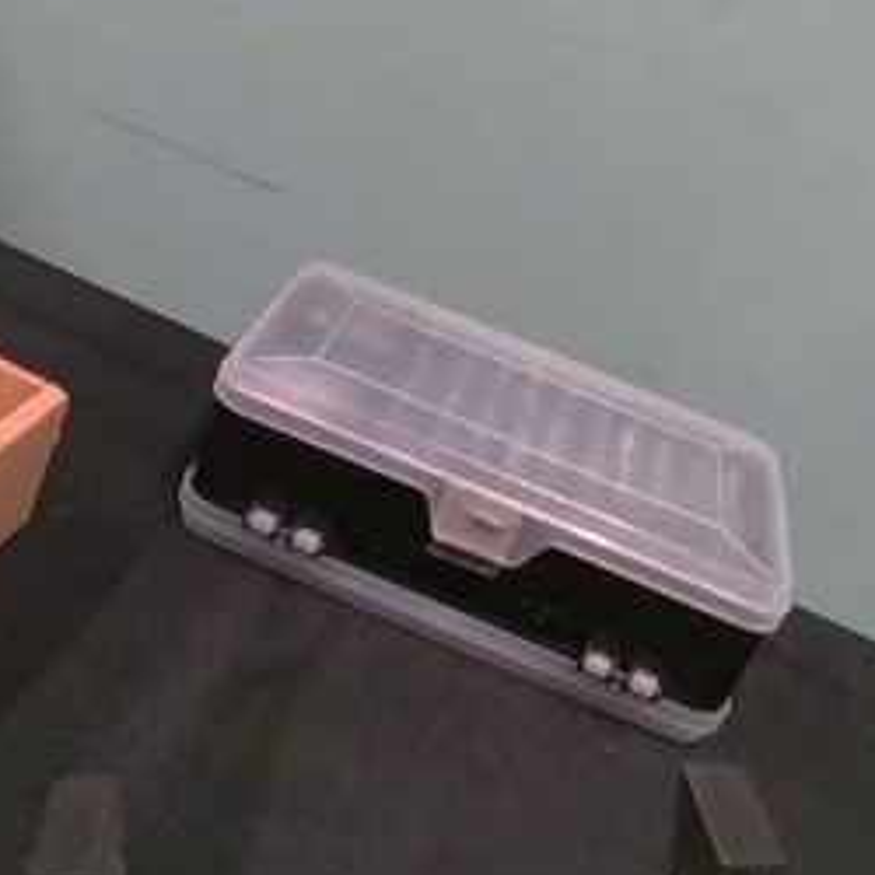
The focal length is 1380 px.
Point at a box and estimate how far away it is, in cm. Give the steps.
Position in the image: (488, 491)
Edges: (217, 377), (780, 617)
Size in the image = sqrt((780 - 217)**2 + (617 - 377)**2) = 612 px
True size ~ 15.3 cm
Distance = focal length * true size / size in the image = 1380 * 15.3 / 612 = 34.5 cm
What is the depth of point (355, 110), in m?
0.70
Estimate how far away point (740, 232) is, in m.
0.66
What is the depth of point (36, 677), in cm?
30.9
